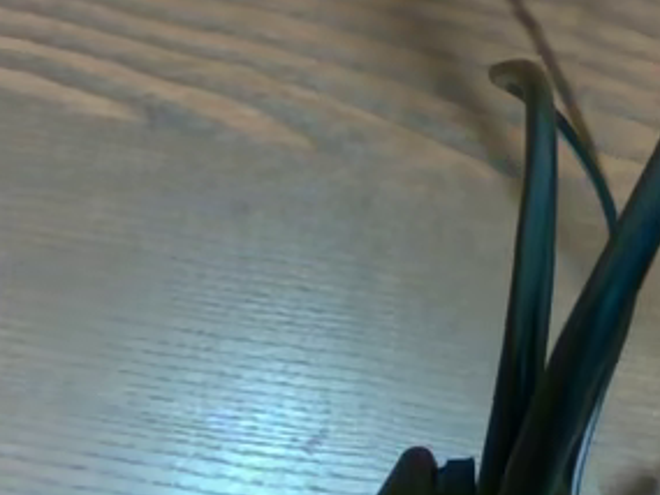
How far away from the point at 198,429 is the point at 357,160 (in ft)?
0.38

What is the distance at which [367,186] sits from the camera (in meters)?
0.28

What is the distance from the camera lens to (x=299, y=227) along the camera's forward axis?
0.28m

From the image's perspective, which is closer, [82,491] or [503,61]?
[503,61]

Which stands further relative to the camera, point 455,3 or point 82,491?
point 82,491

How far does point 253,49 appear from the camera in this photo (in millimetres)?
280

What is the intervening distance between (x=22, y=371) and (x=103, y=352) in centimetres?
2.9

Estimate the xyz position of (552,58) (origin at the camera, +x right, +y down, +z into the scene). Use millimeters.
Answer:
(84, -72, 274)

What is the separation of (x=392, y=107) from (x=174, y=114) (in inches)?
3.07

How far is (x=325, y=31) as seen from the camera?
0.28 m

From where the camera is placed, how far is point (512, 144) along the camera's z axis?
0.28 meters

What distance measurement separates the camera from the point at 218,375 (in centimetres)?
29.1

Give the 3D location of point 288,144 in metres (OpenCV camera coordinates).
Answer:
(-0.014, -0.038, 0.283)

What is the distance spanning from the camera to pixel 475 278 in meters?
0.28

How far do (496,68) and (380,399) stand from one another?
0.434ft

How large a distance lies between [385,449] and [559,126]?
0.461 ft

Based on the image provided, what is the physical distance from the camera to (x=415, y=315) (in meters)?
0.28

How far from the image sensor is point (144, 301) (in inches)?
11.42

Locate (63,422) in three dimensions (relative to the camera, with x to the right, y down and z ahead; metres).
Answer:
(-0.094, 0.063, 0.296)

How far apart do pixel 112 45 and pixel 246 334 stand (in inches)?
4.48

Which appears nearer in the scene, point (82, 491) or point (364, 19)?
point (364, 19)
